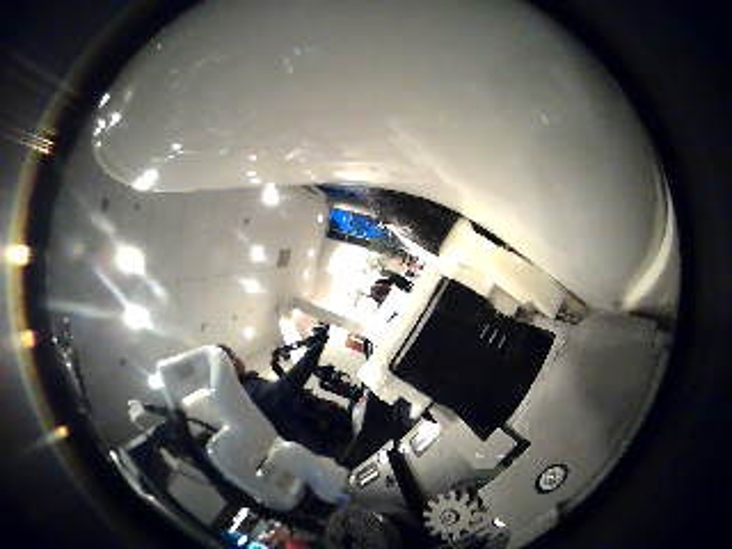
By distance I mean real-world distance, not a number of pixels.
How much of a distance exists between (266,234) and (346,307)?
385.4cm

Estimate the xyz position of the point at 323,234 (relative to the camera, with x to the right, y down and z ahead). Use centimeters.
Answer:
(-166.5, -147.8, 682.6)

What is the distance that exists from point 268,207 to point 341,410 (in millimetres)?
4556

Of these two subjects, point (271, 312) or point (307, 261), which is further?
point (307, 261)

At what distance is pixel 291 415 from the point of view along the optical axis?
2.156 feet

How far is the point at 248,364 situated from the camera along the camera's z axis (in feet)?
13.851

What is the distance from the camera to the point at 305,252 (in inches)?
235.94

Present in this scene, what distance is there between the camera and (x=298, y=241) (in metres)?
5.434

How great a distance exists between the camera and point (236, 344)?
12.443 feet

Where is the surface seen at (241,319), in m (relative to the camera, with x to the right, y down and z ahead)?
(-3.253, 1.269, 3.871)

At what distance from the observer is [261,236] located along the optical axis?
398.9 cm

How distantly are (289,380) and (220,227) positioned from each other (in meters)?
3.549

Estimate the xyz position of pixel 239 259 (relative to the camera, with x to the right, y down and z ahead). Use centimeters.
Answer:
(-293.9, -26.6, 349.4)

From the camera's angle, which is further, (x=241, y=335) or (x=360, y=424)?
(x=241, y=335)

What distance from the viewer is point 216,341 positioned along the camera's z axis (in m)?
3.144

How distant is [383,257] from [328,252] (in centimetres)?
220.5

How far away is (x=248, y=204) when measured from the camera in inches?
130.11

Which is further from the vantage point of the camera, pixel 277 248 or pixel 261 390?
pixel 277 248

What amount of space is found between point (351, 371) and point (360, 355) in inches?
30.26

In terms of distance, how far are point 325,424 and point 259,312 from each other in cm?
477.1

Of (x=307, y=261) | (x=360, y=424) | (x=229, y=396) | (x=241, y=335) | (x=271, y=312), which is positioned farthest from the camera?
(x=307, y=261)

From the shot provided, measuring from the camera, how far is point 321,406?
79.7cm

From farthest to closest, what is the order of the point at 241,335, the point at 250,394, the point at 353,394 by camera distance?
the point at 241,335 > the point at 353,394 > the point at 250,394
